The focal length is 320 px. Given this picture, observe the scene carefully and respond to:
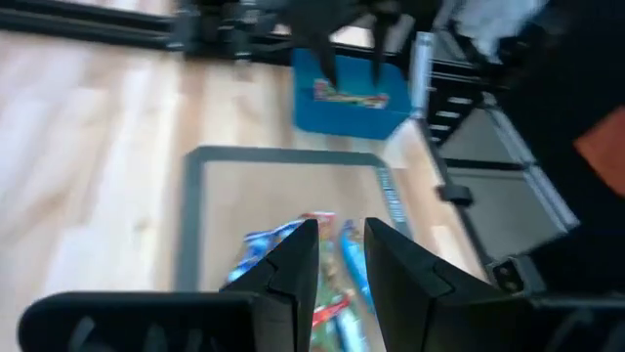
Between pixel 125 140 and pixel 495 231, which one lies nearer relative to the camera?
pixel 125 140

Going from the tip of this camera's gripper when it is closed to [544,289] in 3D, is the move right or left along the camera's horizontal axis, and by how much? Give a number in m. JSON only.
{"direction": "right", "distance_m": 0.256}

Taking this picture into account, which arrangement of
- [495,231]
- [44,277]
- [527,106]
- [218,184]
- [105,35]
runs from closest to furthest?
[44,277] < [218,184] < [105,35] < [495,231] < [527,106]

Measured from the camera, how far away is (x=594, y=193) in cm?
168.6

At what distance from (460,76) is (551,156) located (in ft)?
5.49

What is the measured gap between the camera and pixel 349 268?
0.37 metres

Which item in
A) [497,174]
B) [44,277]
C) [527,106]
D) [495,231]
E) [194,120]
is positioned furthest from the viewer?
[527,106]

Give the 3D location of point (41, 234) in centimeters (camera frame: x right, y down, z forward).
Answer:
(-27.4, 5.5, 31.4)

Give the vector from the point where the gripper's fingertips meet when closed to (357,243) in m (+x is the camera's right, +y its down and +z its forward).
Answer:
(0.040, 0.057, 0.262)

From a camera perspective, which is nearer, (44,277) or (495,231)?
(44,277)

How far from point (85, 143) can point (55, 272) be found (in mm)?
163

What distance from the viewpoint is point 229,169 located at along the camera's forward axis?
0.42 meters

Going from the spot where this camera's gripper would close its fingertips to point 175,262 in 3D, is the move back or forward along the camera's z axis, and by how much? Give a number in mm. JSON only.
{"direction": "forward", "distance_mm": 221}

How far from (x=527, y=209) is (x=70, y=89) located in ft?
6.89

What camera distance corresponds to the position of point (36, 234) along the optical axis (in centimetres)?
31.3

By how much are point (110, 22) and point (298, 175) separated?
40.4 cm

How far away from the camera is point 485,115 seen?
229.0 centimetres

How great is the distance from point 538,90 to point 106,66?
2380mm

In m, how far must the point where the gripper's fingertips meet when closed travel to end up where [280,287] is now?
0.05

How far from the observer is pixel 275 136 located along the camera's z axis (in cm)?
47.3

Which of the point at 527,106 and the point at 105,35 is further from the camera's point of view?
the point at 527,106

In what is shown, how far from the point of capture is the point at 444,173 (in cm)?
51.6

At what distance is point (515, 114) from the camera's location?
7.136 feet

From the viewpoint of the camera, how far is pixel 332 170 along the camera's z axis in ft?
1.51

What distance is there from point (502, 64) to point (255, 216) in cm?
62.7

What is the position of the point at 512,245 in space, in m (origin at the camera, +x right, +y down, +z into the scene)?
(1.014, 0.343, 1.611)

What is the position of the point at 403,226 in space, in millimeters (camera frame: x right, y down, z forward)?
(122, 65, 434)
